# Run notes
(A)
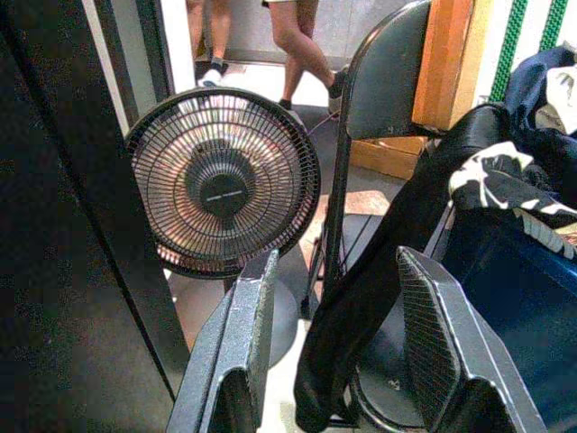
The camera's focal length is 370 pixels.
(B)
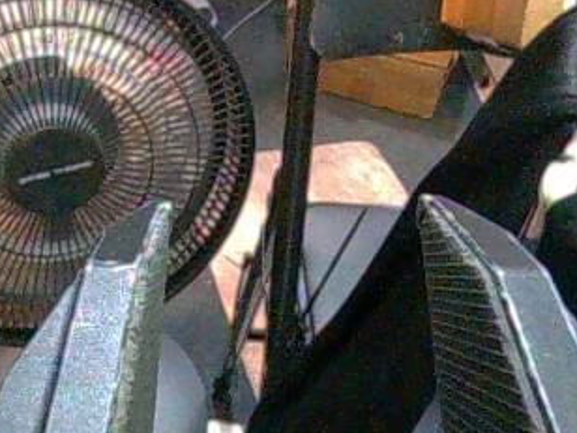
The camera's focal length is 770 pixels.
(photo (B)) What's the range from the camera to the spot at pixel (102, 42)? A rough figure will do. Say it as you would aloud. fifty-six centimetres
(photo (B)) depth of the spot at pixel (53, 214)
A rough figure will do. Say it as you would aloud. sixty-one centimetres
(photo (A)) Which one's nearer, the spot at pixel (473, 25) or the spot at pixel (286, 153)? the spot at pixel (473, 25)
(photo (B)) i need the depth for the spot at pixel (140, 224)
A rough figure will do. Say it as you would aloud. ten centimetres
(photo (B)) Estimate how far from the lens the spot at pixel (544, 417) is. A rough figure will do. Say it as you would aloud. eight centimetres
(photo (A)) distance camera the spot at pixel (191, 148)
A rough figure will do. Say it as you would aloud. fifty-six centimetres
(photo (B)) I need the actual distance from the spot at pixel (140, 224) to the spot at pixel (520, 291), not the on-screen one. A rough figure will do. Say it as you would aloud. five centimetres
